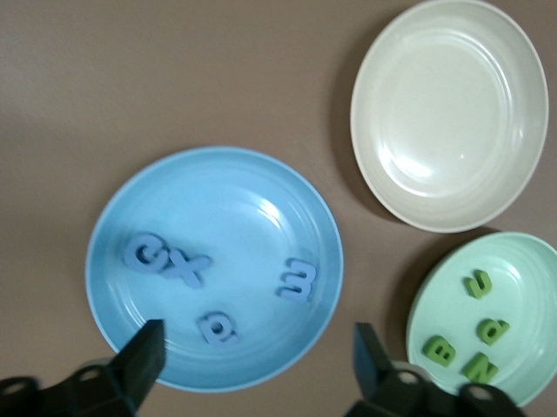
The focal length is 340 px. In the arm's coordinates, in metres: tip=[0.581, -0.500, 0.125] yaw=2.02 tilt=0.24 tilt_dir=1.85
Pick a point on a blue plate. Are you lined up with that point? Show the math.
Blue plate: pixel (244, 290)
Spot straight below the gripper: (234, 267)
Offset right in the image ≈ 0.007 m
Offset up in the image ≈ -0.021 m
Image right, in the arm's axes = (cos(yaw), sin(yaw)) = (cos(2.02), sin(2.02)) = (-0.434, 0.901)
Image up, in the arm's axes = (-sin(yaw), cos(yaw)) = (-0.901, -0.434)
Move = offset right × image right + offset up × image up = 0.007 × (-0.434, 0.901) + (-0.021) × (-0.901, -0.434) = (0.016, 0.015) m
Goal = tip + move = (0.581, -0.500) + (0.016, 0.015) = (0.597, -0.485) m
Distance to move = √(0.016² + 0.015²) = 0.022 m
Lined up (within 0.02 m)? 0.022 ≥ 0.02, so no
